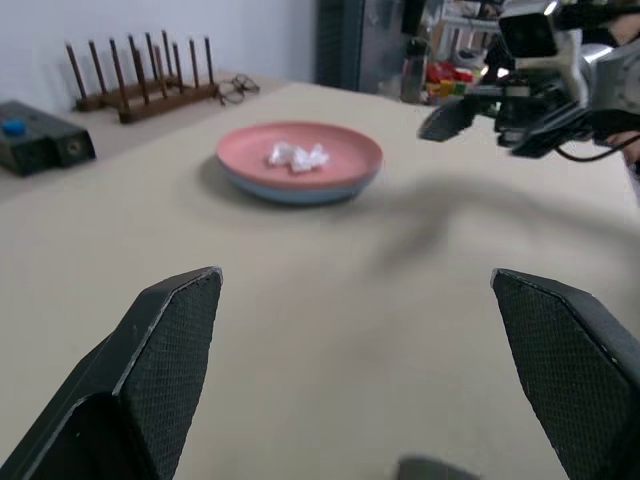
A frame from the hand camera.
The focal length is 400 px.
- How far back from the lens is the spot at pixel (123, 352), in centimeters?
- 6.3 cm
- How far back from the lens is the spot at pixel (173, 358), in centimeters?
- 7.3 cm
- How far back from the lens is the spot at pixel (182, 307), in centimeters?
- 7.9 cm
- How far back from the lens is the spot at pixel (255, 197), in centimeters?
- 41.7 cm
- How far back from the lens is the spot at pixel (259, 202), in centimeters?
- 40.7 cm
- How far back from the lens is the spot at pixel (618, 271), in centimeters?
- 33.6 cm
